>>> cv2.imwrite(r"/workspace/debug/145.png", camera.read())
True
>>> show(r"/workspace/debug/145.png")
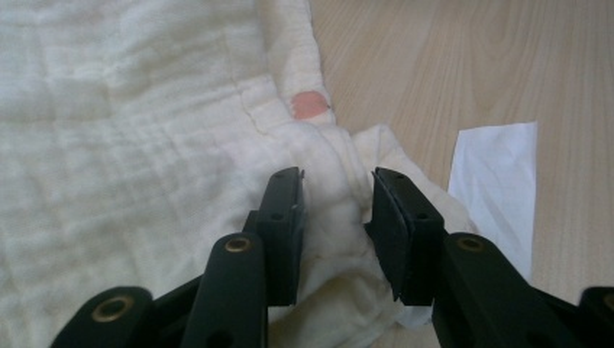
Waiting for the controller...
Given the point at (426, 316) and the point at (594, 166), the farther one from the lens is the point at (594, 166).
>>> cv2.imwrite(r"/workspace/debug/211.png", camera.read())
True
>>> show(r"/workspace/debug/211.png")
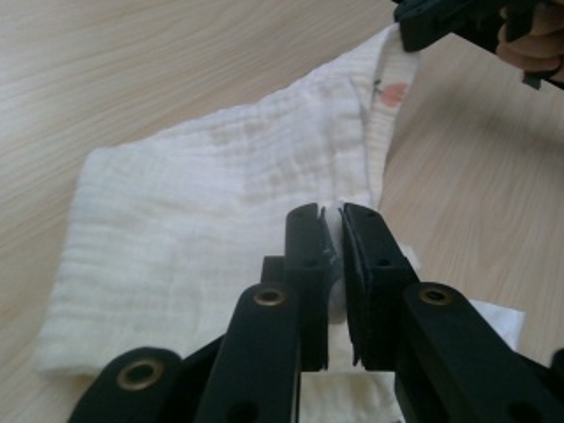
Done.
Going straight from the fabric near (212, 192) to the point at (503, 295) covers 0.180 m.
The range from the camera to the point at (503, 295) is 0.223 m.
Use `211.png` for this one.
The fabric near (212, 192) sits 0.182 m from the camera.
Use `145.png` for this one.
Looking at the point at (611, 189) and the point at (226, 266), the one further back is the point at (611, 189).
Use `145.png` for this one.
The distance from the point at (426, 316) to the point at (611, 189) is 0.114 m.
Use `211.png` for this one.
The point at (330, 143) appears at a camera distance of 0.202 m.
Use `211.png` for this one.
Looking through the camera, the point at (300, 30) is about 0.373 m away.
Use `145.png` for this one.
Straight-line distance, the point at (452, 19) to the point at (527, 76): 0.051 m.
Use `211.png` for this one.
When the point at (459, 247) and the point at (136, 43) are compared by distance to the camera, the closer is the point at (459, 247).
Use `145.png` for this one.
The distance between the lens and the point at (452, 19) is 0.177 m.
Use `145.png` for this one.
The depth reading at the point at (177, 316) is 0.060 m.
